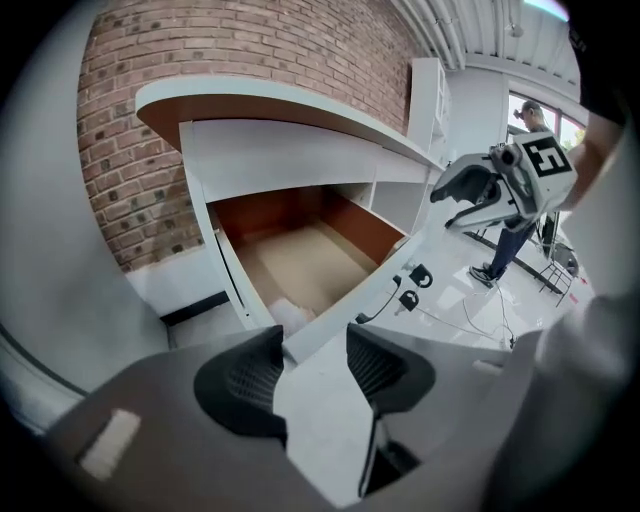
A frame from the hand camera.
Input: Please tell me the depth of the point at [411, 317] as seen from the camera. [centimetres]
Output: 72.9 centimetres.
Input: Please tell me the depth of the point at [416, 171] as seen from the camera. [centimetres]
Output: 43.5 centimetres.
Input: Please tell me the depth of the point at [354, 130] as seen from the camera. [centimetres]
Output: 16.2 centimetres.
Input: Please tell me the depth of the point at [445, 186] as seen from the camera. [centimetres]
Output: 15.3 centimetres.
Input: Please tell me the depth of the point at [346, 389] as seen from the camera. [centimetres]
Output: 46.7 centimetres.
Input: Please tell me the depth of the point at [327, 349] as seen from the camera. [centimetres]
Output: 59.9 centimetres.
